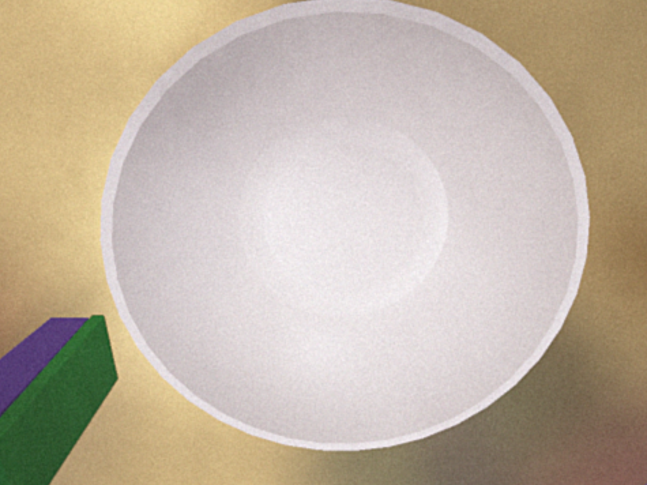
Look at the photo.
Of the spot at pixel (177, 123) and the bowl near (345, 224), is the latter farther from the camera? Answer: Yep
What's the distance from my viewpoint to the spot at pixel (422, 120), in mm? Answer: ~160 millimeters
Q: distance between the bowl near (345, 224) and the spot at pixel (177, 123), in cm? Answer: ~6.5 centimeters
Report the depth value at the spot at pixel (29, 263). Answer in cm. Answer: ~19.0 centimeters
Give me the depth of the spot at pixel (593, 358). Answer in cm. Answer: ~20.3 centimeters
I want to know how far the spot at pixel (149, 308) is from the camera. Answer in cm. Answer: ~15.7 centimeters
